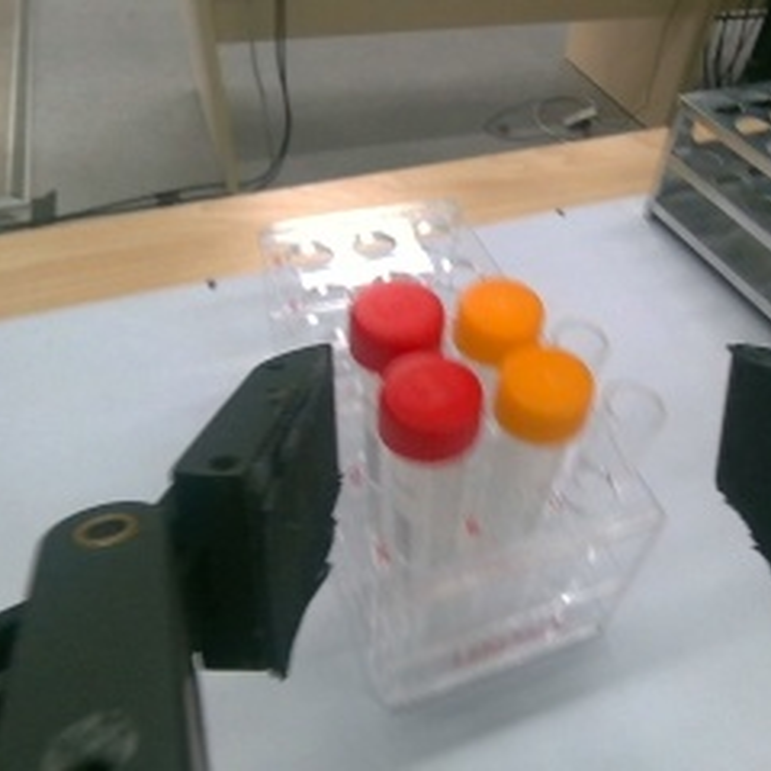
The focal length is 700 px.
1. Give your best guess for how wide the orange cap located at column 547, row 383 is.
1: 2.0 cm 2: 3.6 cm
1
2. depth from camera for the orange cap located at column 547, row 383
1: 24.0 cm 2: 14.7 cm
2
